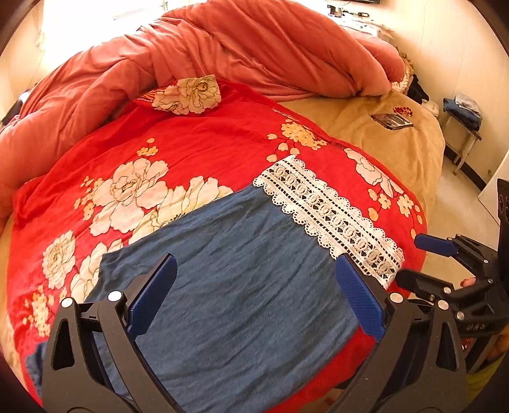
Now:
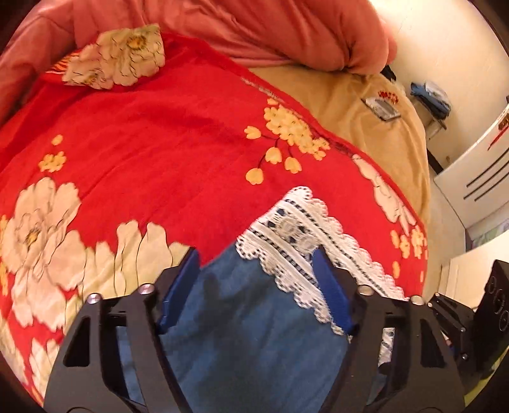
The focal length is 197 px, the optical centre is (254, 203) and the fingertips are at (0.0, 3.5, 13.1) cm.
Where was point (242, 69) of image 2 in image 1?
[273, 103]
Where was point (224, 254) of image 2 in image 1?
[246, 187]
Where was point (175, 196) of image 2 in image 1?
[227, 166]
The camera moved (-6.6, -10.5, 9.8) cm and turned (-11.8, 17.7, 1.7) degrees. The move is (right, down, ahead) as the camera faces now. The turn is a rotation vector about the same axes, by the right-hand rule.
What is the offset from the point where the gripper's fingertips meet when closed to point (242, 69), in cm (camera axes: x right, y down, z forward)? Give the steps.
Same point in image 1: (273, 103)
Lens distortion: too large to triangulate
Estimated depth: about 24.6 cm
Right of the camera: about -1.7 cm
Down from the camera: about -20.1 cm
From the fingertips = (right, down, depth) - fingertips = (-1.7, -20.1, 24.6) - (0.0, 3.5, 13.1) = (-1.7, -23.6, 11.5) cm
If I closed now, would that point be between the fingertips? no
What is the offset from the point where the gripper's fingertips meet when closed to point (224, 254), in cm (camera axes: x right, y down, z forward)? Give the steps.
Same point in image 1: (246, 187)
Lens distortion: small
Corrected for the turn = (246, 187) rotated by (11.8, -17.7, -1.7) degrees = (179, 143)
Shift in y = 143 - 254 = -111 px
Pixels from centre = 143 - 203 = -60 px
Depth = (focal length * move down - pixels from centre * move ahead) / shift = (197 * (-10.5) - (-60) * 9.8) / (-111) = (-2068.5 - (-588)) / (-111) = -1480.5 / (-111) = 13.3 cm
Right of the camera: about -2.1 cm
Down from the camera: about 3.6 cm
From the fingertips = (right, down, depth) - fingertips = (-2.1, 3.6, 13.3) - (0.0, 3.5, 13.1) = (-2.1, 0.1, 0.2) cm
If I closed now, would that point be between the fingertips? maybe
